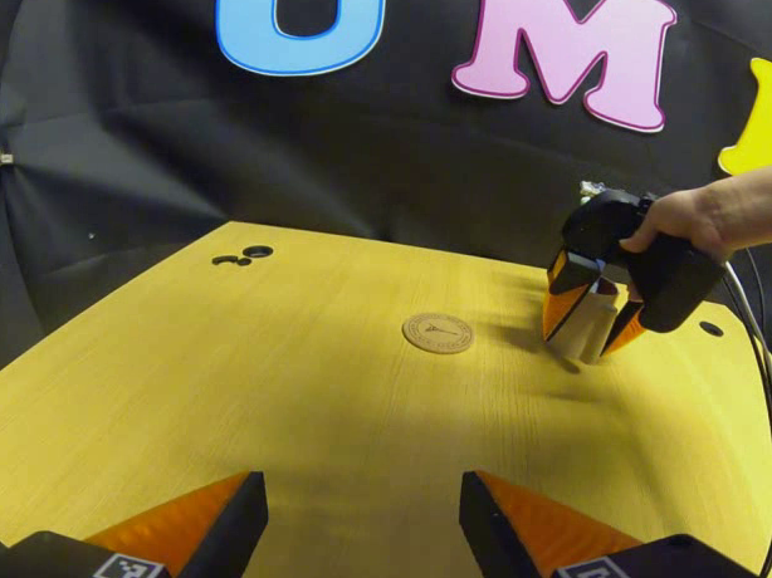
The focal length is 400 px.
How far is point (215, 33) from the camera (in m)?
0.494
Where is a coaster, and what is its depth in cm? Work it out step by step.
Location: (438, 332)
Endpoints: (402, 333), (473, 333)
Apparent size = 473 − 402 = 71 px
Real size ≈ 9.0 cm
Depth = focal length × real size / apparent size = 400 × 9.0 / 71 = 50.7 cm
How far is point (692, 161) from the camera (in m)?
0.496
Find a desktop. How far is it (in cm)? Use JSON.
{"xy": [269, 382], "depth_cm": 38.1}
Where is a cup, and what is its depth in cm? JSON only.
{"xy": [584, 326], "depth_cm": 40.0}
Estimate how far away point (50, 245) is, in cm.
58.8
